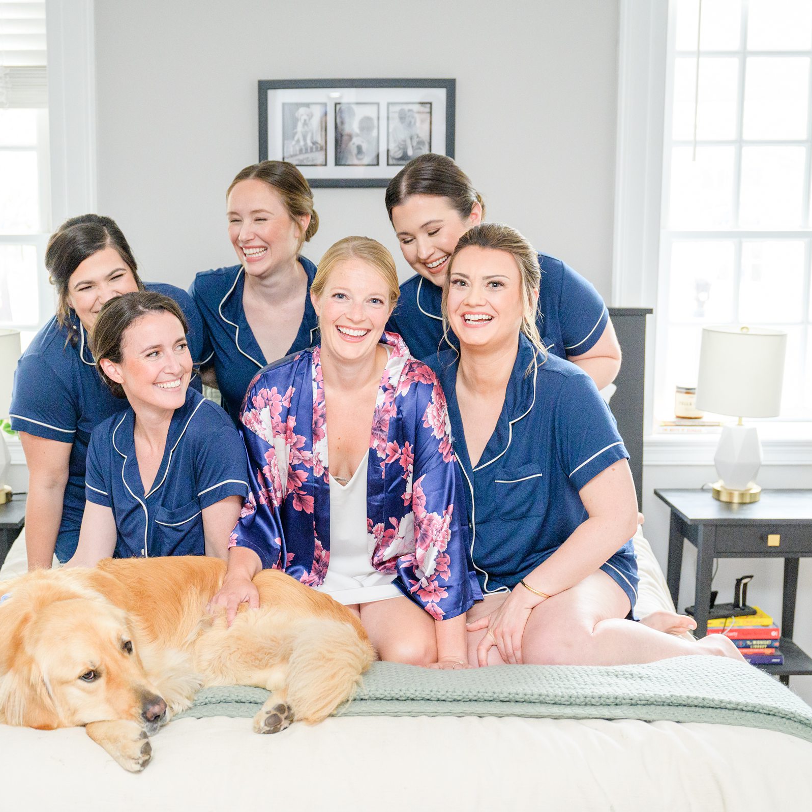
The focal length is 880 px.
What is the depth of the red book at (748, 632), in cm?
278.1
